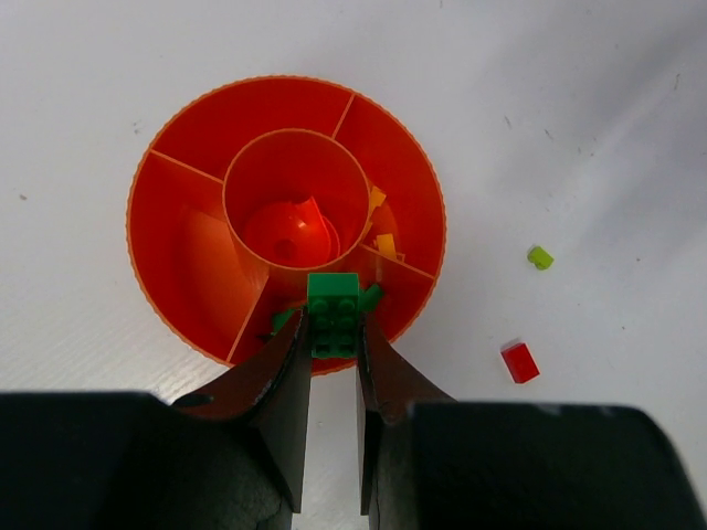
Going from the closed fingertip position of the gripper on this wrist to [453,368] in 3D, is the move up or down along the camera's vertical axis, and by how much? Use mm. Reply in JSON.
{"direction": "down", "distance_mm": 52}

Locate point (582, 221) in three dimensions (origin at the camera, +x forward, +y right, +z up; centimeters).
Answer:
(34.0, 18.2, 3.7)

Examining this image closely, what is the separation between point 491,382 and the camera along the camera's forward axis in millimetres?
300

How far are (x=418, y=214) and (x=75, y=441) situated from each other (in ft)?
0.727

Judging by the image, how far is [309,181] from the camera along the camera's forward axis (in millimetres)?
229

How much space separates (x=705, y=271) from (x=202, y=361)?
395 mm

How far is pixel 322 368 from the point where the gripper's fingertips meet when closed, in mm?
50

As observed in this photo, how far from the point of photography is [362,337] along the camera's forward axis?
116mm

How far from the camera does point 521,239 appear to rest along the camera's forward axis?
0.327m

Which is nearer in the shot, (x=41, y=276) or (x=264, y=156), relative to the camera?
(x=264, y=156)

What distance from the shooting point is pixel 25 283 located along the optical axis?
263mm

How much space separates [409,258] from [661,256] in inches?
9.37

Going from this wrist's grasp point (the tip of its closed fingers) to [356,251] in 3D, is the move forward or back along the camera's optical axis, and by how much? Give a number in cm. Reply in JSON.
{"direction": "forward", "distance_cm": 5.1}

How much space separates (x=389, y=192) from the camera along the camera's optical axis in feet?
0.862

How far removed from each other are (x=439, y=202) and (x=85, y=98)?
9.90 inches

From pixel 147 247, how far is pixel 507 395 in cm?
24.8

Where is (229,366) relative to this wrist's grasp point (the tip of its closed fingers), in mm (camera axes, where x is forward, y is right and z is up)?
(35, -47, -24)

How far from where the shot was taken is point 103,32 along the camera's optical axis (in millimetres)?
304

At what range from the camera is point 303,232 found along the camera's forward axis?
24.6cm

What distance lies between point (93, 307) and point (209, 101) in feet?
0.495

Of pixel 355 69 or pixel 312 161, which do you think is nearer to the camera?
pixel 312 161

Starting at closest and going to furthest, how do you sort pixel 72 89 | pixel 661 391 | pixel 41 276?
pixel 41 276 → pixel 72 89 → pixel 661 391

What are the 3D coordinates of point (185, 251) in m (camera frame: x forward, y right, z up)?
(0.246, -0.095, 0.009)

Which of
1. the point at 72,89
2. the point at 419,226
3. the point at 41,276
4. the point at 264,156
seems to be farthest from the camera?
the point at 72,89

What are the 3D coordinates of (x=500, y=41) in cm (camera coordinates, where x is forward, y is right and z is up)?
(36.2, 12.6, 19.1)

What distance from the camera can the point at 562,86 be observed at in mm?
363

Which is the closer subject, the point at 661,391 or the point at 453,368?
the point at 453,368
